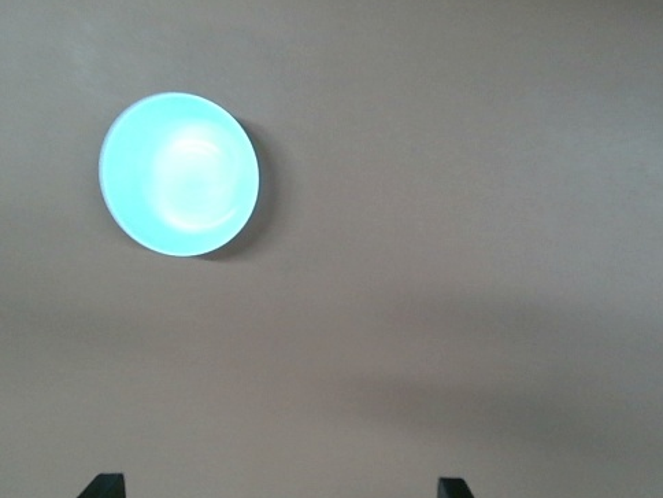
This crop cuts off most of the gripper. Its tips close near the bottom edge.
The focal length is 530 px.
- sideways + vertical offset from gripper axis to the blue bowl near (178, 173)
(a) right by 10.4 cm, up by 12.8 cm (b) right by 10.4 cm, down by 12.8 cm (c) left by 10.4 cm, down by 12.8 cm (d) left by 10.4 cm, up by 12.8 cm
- d
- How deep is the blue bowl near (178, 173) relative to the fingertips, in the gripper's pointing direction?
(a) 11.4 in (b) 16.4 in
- a
